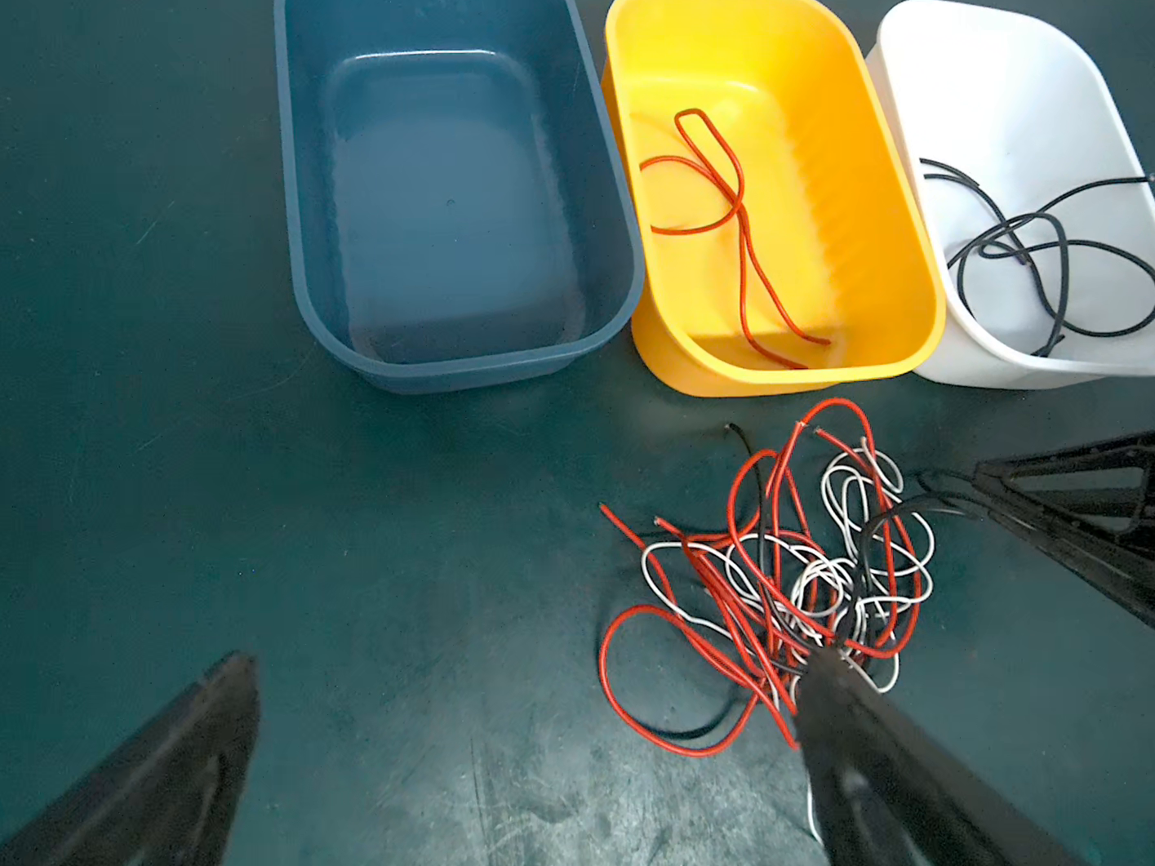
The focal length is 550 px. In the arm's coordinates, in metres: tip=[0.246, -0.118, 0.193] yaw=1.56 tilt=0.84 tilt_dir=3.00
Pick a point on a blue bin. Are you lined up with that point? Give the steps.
Blue bin: at (465, 246)
Going straight down, the gripper lands at: (471, 631)
Error right in the picture ≈ -0.011 m
Error up in the picture ≈ 0.198 m
Picture right, in the arm's axes = (cos(yaw), sin(yaw)) = (cos(1.56), sin(1.56)) = (0.011, 1.000)
Picture up, in the arm's axes = (-sin(yaw), cos(yaw)) = (-1.000, 0.011)
Move = error right × picture right + error up × picture up = -0.011 × (0.011, 1.000) + 0.198 × (-1.000, 0.011) = (-0.198, -0.009) m
Target = tip + move = (0.246, -0.118) + (-0.198, -0.009) = (0.048, -0.127) m
Length of the move = √((-0.198)² + (-0.009)²) = 0.198 m
Lined up (within 0.02 m)? 0.198 ≥ 0.02, so no
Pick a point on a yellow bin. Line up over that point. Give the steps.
Yellow bin: at (743, 52)
Going straight down, the gripper lands at: (471, 631)
Error right in the picture ≈ 0.170 m
Error up in the picture ≈ 0.340 m
Picture right, in the arm's axes = (cos(yaw), sin(yaw)) = (cos(1.56), sin(1.56)) = (0.011, 1.000)
Picture up, in the arm's axes = (-sin(yaw), cos(yaw)) = (-1.000, 0.011)
Move = error right × picture right + error up × picture up = 0.170 × (0.011, 1.000) + 0.340 × (-1.000, 0.011) = (-0.338, 0.174) m
Target = tip + move = (0.246, -0.118) + (-0.338, 0.174) = (-0.092, 0.056) m
Length of the move = √((-0.338)² + 0.174²) = 0.380 m
Already lined up (within 0.02 m)? 0.380 ≥ 0.02, so no
